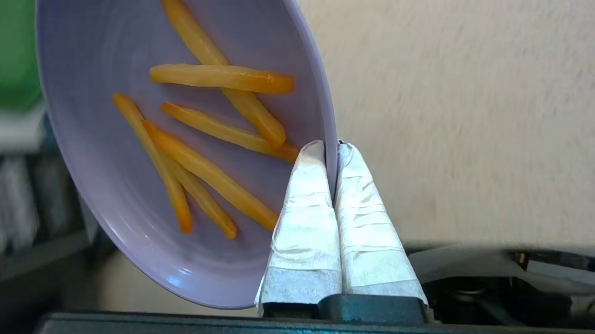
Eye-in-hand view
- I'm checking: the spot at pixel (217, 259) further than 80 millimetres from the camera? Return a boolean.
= true
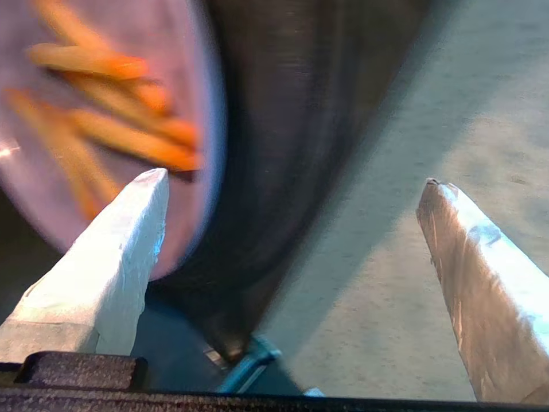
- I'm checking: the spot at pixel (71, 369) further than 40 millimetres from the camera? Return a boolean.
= true
